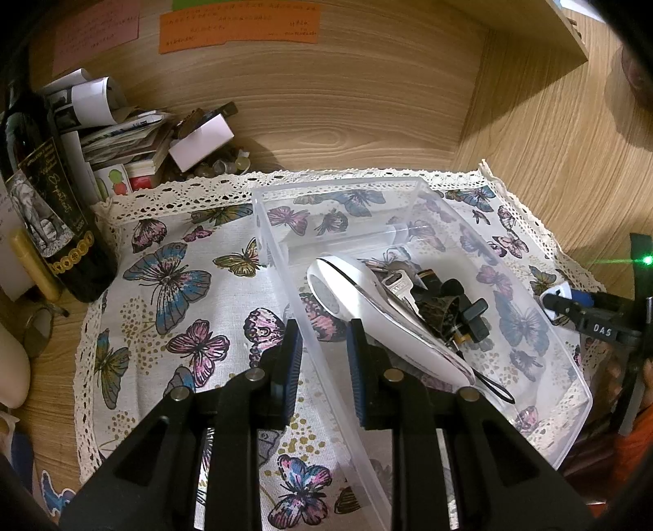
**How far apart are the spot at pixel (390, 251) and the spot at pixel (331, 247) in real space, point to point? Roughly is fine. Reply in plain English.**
Straight-line distance, the spot at pixel (390, 251) to the spot at pixel (331, 247): 6 cm.

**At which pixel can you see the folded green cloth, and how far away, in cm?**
I can't find the folded green cloth in this picture.

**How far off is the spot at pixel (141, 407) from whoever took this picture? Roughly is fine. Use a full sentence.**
From the viewpoint of this photo, the spot at pixel (141, 407) is 12 cm away.

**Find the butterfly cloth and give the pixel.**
(174, 286)

